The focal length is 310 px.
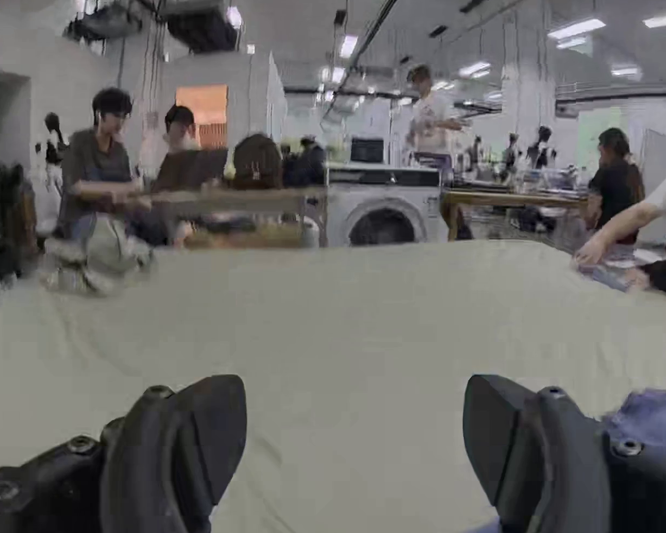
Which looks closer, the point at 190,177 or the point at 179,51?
the point at 190,177

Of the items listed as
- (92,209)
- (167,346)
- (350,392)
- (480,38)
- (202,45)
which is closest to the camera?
(350,392)

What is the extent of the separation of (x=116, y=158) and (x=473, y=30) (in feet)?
27.27

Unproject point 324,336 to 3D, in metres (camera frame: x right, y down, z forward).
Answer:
(-0.015, 0.128, 0.558)

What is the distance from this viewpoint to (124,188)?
51.24 inches

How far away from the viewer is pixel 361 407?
386 millimetres

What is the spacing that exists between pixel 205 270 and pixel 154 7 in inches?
230.32

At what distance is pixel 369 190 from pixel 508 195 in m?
0.79

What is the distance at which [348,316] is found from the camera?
0.63 meters

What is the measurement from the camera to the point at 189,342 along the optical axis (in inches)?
20.18

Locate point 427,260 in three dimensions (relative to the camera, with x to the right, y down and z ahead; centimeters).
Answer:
(31.3, -1.8, 99.0)

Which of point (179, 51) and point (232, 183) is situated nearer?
point (232, 183)

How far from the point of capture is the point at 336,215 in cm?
146.6

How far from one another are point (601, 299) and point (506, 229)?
12.404ft

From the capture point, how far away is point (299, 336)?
0.55 metres

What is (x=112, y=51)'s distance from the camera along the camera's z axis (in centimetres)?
391.3

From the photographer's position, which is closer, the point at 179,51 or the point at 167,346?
the point at 167,346

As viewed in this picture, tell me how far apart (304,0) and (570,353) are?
868.2 centimetres

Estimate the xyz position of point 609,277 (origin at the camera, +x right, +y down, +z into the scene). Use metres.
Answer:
(0.901, 0.058, 0.743)

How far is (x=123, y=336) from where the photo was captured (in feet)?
1.64

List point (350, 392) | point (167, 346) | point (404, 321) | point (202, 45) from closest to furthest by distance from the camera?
1. point (350, 392)
2. point (167, 346)
3. point (404, 321)
4. point (202, 45)

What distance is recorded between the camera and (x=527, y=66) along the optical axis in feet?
15.62

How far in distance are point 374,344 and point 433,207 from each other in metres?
1.16
